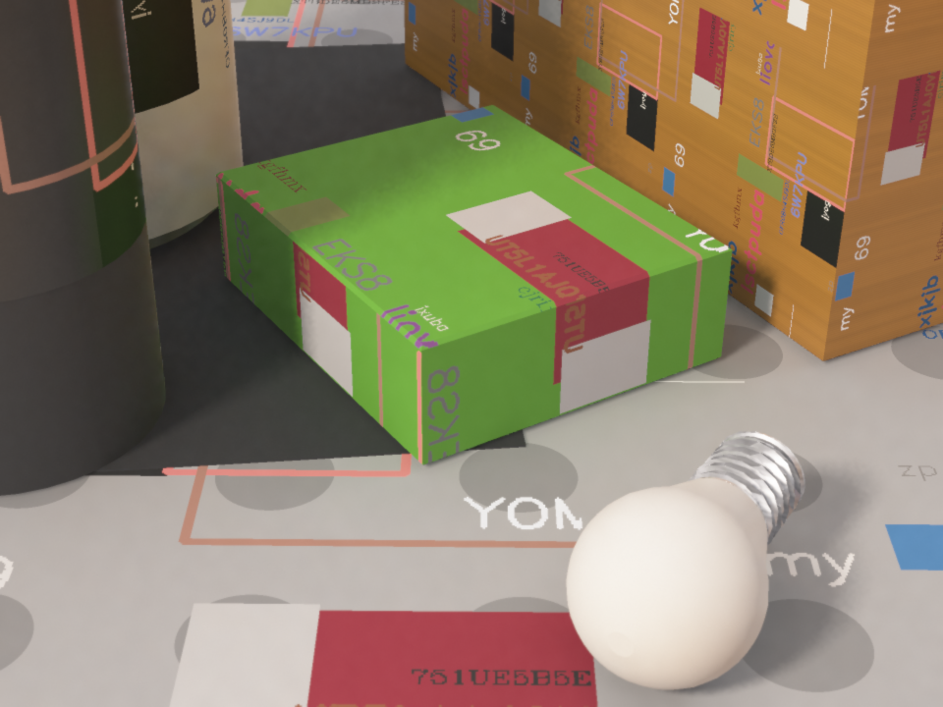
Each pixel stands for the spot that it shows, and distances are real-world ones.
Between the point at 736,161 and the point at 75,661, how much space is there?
6.81 inches

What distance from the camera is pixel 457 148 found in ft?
1.169

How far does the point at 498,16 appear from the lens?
1.358 ft

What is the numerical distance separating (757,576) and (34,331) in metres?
0.130

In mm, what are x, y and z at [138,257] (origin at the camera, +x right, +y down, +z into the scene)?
(-61, -18, 291)

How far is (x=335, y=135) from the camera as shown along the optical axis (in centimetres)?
42.8

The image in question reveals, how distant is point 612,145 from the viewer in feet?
1.249

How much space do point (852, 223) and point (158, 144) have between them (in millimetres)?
153

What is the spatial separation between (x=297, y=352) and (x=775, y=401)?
9.9cm

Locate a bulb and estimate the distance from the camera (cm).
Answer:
(685, 567), 23.0 cm

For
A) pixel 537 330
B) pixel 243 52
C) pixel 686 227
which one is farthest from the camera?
pixel 243 52

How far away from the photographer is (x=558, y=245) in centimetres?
31.7

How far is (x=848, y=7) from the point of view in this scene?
0.969 ft

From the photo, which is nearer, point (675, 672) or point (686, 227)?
point (675, 672)

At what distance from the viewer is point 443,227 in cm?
32.3

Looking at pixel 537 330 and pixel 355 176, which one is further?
pixel 355 176

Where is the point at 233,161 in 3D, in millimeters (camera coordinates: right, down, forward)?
(-58, -46, 382)

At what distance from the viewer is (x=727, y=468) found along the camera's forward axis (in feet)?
0.850
